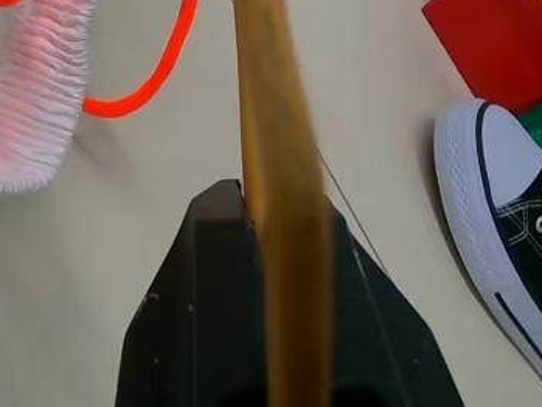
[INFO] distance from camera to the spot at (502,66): 17 inches
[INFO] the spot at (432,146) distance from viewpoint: 15 inches
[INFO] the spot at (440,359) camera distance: 3 inches
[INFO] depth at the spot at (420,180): 14 inches
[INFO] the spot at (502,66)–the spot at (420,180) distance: 5 inches
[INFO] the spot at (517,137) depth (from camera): 14 inches
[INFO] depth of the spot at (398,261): 13 inches
